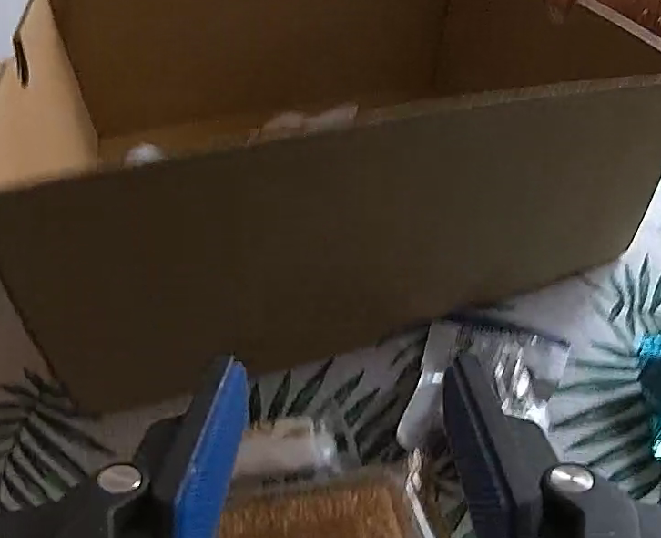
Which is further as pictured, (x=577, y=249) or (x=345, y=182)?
(x=577, y=249)

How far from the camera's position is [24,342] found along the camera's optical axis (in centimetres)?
24.5

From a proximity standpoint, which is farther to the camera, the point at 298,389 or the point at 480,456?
the point at 298,389

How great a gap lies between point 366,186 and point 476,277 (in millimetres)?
93

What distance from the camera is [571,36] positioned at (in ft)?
0.94

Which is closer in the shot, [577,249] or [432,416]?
[432,416]

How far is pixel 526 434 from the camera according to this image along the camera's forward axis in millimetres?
91

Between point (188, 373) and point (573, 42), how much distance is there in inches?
10.82

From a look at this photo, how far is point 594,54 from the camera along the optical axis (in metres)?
0.28

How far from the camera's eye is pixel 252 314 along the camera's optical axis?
20.6 centimetres

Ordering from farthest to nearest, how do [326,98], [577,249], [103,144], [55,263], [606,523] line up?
[326,98] > [103,144] > [577,249] > [55,263] > [606,523]

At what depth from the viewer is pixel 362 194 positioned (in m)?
0.18

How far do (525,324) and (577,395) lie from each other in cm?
4.6

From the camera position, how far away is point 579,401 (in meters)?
0.23

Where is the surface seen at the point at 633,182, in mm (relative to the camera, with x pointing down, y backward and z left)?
(-41, -246, -150)

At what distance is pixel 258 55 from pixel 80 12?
5.04 inches

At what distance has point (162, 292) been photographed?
0.596ft

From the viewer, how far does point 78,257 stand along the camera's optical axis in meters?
0.16

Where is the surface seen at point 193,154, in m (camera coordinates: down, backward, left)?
(-0.031, -0.147, 0.037)

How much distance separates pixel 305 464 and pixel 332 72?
296 millimetres

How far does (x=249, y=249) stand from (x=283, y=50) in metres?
0.24

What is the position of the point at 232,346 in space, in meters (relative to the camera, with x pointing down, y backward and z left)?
(0.031, -0.217, 0.039)

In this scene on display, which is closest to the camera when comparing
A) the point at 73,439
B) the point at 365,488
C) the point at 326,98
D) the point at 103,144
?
the point at 365,488
